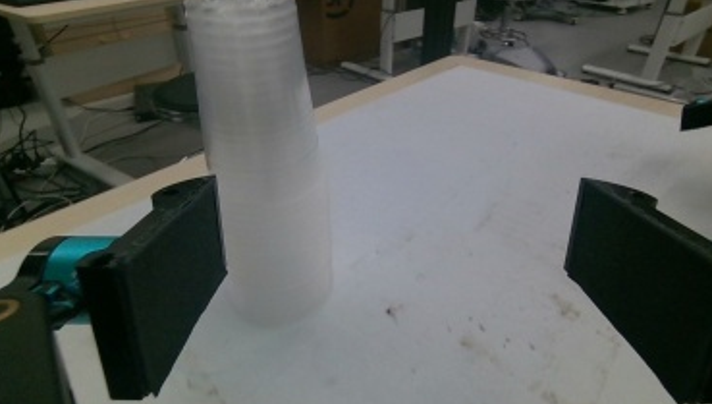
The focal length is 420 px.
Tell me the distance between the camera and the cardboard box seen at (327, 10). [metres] 2.38
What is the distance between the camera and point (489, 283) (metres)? 0.29
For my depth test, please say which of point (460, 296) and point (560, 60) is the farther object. point (560, 60)
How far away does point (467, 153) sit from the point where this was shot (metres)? 0.45
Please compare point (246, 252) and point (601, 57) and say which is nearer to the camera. point (246, 252)
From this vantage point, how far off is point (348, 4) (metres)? 2.44
